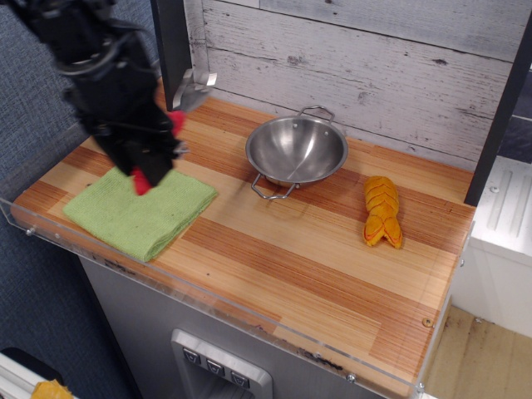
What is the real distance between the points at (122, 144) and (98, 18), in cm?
10.8
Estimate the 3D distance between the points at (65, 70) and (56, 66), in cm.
0.9
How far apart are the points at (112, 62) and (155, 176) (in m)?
0.085
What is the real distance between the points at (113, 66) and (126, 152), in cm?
8.9
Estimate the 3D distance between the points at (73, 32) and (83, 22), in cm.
0.9
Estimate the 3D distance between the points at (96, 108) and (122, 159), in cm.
6.0
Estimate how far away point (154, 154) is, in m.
0.345
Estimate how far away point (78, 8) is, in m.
0.277
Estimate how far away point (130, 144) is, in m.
0.388
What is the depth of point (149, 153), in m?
0.340
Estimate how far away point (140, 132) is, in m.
0.339
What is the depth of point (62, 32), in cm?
28.6
